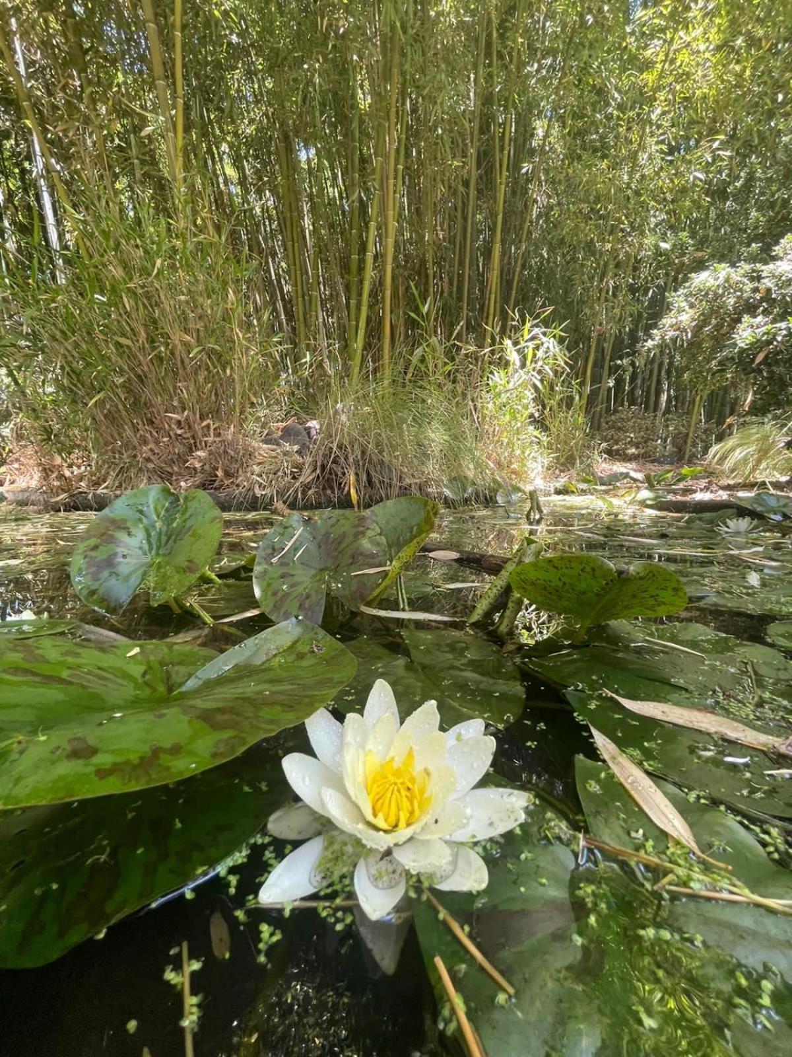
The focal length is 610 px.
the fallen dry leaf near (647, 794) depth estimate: 314mm
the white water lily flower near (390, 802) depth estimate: 281mm
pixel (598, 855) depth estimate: 284mm
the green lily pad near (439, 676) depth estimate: 425mm
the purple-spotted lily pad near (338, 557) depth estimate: 538mm
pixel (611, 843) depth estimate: 288mm
